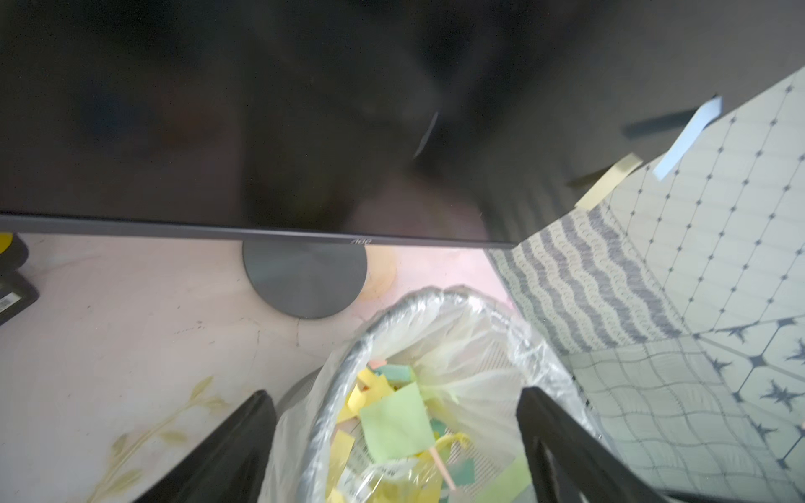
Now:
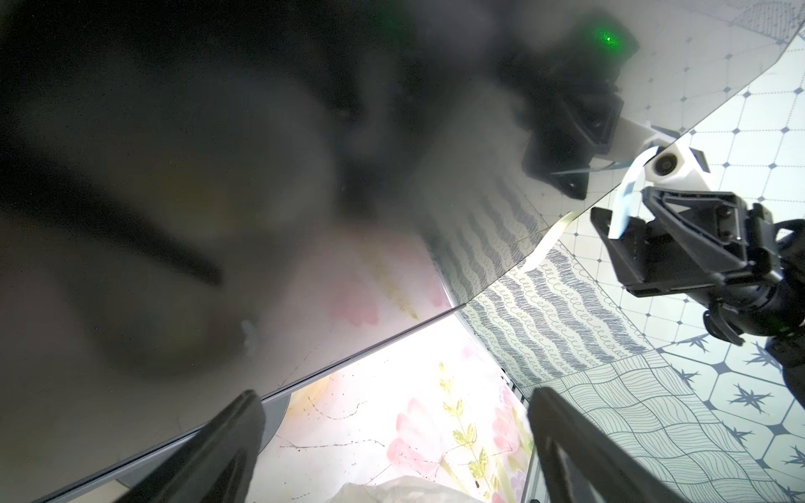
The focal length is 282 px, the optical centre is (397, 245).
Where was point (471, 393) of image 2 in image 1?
hidden
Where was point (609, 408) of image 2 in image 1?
[633, 388]
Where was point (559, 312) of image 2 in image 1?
[601, 288]
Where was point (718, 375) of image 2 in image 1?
[753, 368]
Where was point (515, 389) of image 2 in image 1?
hidden
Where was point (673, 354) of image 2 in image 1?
[710, 341]
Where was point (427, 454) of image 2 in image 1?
hidden
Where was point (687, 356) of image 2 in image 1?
[724, 344]
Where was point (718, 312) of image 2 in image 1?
moved
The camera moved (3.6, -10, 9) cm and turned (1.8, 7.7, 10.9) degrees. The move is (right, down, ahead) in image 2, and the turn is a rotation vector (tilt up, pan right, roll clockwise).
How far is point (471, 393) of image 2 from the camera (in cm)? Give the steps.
Match in image 1: hidden, so can't triangulate
Depth ~ 55.8 cm
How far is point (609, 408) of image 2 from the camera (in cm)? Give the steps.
Match in image 1: (633, 388)
Lens distortion: small, but non-square pixels can throw off triangulation
Depth ~ 58.7 cm
